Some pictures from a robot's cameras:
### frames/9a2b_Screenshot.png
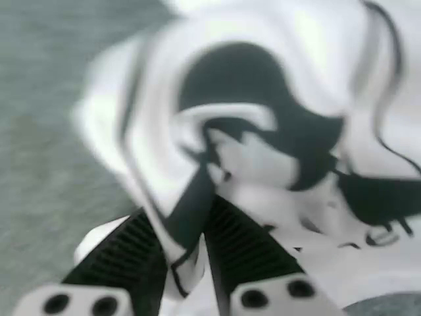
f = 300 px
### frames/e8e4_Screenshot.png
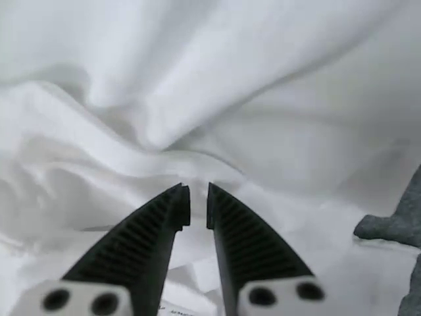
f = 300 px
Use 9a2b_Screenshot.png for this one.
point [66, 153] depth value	133 millimeters
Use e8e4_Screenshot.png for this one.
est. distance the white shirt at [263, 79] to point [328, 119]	31 millimeters
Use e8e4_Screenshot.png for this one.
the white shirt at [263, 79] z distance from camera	102 millimeters
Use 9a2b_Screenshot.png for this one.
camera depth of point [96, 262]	87 millimeters
